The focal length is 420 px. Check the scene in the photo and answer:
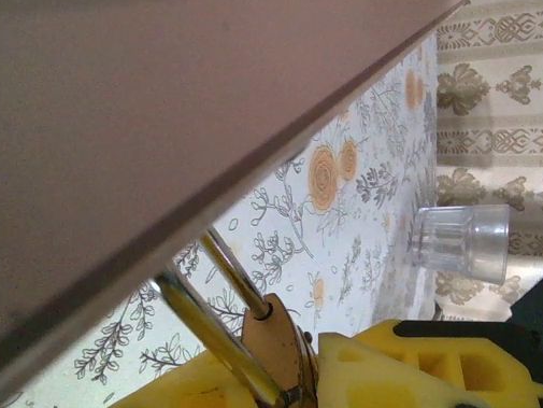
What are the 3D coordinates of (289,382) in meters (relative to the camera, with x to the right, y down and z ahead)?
(0.003, 0.032, 0.076)

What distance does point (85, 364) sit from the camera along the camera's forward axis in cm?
12.0

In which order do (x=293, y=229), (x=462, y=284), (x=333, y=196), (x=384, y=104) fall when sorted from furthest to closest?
1. (x=462, y=284)
2. (x=384, y=104)
3. (x=333, y=196)
4. (x=293, y=229)

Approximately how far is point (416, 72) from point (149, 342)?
392 mm

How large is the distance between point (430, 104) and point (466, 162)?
0.421 feet

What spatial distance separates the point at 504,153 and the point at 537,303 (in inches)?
18.81

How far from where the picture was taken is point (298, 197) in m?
0.222

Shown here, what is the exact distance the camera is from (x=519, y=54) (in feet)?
1.680

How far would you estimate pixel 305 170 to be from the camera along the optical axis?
0.228m

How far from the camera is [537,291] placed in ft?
0.446

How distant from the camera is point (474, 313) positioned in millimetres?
610

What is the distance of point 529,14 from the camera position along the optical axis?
0.497 meters

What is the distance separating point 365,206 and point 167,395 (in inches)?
10.29

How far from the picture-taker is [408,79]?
0.400 metres

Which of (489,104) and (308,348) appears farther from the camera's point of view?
(489,104)

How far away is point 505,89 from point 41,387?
1.929 ft

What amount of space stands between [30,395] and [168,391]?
0.060 m

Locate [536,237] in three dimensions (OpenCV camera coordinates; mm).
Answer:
(355, 45, 545)

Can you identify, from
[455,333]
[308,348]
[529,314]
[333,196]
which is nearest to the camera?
[308,348]

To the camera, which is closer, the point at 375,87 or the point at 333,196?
the point at 333,196

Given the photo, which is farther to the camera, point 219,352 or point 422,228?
point 422,228

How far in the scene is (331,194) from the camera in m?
0.260

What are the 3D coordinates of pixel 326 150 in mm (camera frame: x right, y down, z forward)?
(33, -32, 249)
